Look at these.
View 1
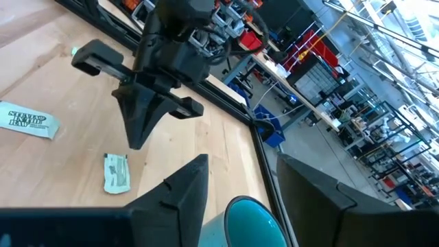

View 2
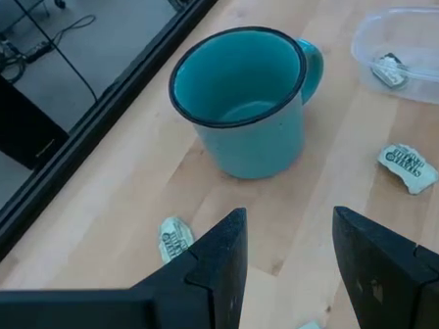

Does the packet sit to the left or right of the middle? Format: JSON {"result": "right"}
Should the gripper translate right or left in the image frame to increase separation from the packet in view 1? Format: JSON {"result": "right"}
